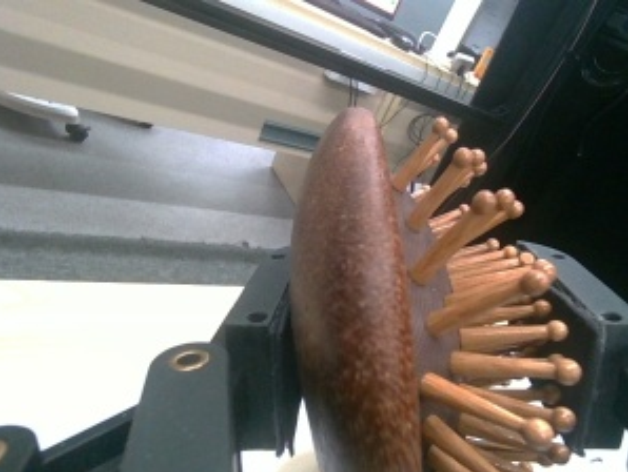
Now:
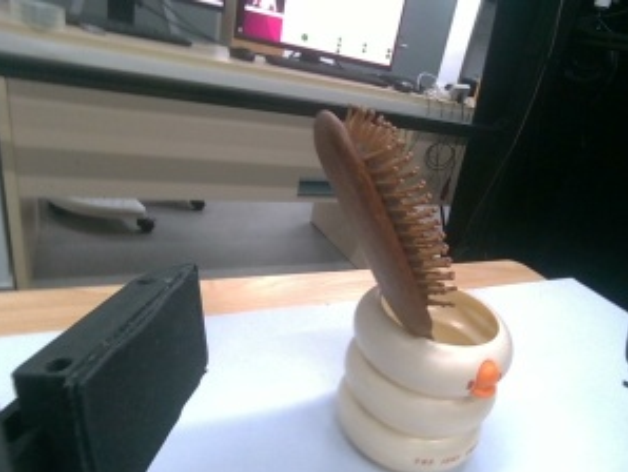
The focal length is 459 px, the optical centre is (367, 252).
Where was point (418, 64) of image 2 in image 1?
[423, 19]
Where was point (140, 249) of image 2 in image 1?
[63, 160]
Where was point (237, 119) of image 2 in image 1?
[201, 33]
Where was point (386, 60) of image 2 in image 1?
[390, 6]
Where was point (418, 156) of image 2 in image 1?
[401, 127]
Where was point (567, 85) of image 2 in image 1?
[580, 86]
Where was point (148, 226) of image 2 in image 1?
[79, 135]
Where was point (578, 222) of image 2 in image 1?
[553, 235]
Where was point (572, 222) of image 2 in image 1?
[546, 233]
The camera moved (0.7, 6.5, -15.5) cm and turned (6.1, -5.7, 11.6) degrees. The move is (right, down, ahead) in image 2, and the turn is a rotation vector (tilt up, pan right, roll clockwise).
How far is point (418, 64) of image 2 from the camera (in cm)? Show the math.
In image 1: (423, 19)
Lens distortion: small
Without the rotation = (423, 19) rotated by (-6.1, 5.7, -11.6) degrees = (424, 64)
Parallax in x = 424 - 418 = 6 px, too small to triangulate
Depth: about 373.4 cm
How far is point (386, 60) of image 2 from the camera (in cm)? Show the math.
In image 1: (390, 6)
Lens distortion: small
Without the rotation = (390, 6) rotated by (-6.1, 5.7, -11.6) degrees = (390, 60)
Parallax in x = 390 - 386 = 4 px, too small to triangulate
Depth: about 182.5 cm
